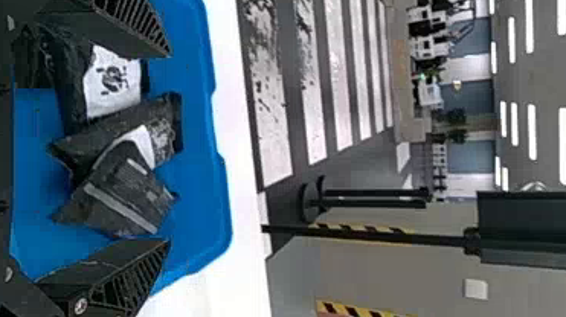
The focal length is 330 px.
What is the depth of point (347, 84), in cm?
372.3
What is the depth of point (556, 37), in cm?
527.3
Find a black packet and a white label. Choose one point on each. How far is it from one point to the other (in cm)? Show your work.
Black packet: at (122, 201), depth ≈ 30.2 cm
White label: at (113, 75), depth ≈ 32.1 cm
Difference across the image ≈ 12.3 cm
Depth difference = 32.1 - 30.2 = 1.9 cm
Total distance = √(difference across the image² + depth difference²) = √(12.3² + 1.9²) = 12.4 cm
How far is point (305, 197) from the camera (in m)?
2.562
